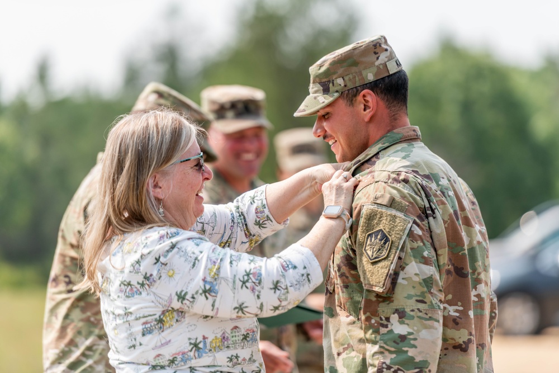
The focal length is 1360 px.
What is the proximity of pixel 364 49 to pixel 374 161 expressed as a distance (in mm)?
487

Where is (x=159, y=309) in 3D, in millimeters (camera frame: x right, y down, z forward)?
(-455, 464, 5141)

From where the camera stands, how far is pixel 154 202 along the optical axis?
543cm

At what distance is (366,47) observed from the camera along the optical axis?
5879 millimetres

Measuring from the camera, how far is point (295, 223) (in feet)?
44.1

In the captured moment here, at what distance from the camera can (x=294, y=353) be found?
1117 cm

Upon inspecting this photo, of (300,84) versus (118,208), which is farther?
(300,84)

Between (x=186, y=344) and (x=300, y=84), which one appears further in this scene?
(x=300, y=84)

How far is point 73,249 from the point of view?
7.92 metres

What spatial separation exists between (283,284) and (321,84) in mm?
1337

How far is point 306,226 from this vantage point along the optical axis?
525 inches

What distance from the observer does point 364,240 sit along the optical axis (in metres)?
5.35

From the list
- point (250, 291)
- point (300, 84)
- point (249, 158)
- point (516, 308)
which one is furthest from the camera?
point (300, 84)

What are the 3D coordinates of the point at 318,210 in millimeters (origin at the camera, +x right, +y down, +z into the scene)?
(392, 243, 13758)

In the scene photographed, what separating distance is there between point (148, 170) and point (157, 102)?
12.6 feet

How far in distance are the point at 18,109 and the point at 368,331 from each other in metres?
49.4

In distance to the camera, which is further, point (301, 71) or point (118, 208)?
point (301, 71)

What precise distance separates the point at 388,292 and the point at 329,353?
0.84 meters

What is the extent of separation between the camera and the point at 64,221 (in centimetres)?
813

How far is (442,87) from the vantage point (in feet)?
254

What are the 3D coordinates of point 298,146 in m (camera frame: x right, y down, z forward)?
(0.22, -0.47, 15.84)

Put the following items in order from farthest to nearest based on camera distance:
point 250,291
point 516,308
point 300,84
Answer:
point 300,84 > point 516,308 > point 250,291

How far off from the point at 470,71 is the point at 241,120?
65.8m
